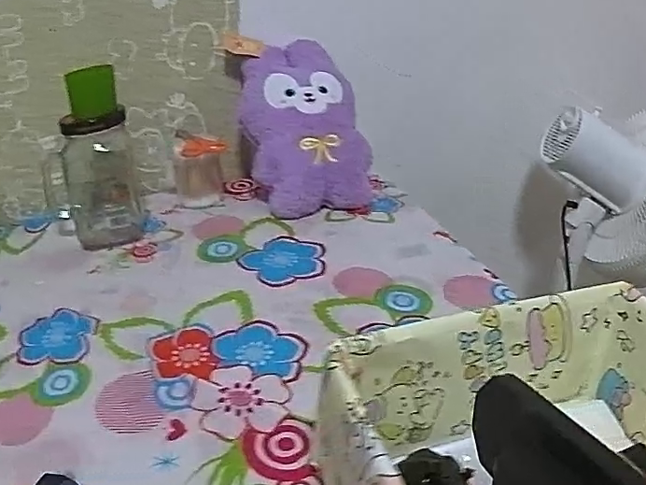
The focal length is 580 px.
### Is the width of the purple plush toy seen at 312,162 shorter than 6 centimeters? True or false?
False.

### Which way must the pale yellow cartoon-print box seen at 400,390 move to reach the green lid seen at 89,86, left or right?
left

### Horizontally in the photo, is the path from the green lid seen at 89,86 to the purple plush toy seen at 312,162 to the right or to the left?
right

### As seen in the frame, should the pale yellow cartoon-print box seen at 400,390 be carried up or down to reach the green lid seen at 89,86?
up

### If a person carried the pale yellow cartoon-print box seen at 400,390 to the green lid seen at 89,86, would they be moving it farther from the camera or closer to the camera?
farther

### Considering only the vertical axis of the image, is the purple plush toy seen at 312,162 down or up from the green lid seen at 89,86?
down

